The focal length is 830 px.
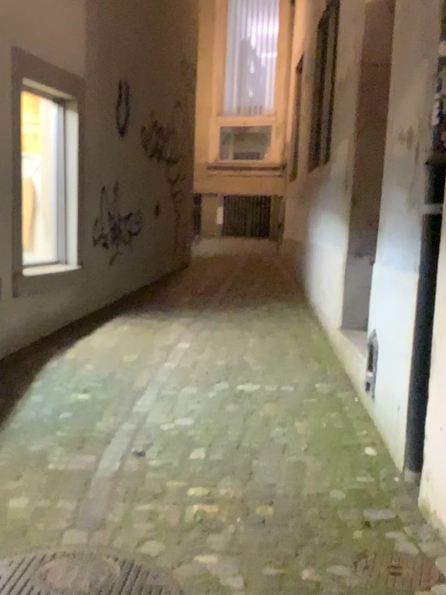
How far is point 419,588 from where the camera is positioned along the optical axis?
247cm

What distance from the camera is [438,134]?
117 inches

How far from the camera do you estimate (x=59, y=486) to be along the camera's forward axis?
10.4 feet

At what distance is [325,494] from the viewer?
3.15m

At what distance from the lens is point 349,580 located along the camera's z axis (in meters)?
2.50

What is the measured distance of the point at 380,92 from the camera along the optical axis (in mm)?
4182

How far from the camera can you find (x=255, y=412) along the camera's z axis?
13.4 feet

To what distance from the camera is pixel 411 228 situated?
3373 mm

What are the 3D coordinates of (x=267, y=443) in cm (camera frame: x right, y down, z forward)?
(20, 65, 367)

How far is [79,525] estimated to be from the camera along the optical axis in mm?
2839

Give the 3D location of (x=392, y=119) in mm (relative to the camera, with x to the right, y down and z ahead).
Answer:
(747, -786, 3804)

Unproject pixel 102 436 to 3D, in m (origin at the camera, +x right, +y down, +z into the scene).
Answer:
(-0.54, 0.63, 3.73)
